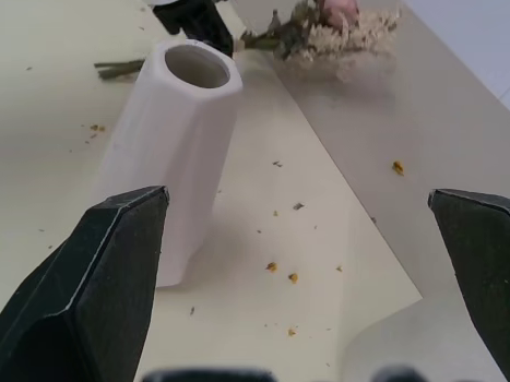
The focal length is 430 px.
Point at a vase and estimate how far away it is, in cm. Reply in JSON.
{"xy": [172, 134], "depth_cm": 19.1}
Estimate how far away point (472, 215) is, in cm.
8.7
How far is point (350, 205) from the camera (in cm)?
39.4
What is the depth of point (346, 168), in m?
0.429
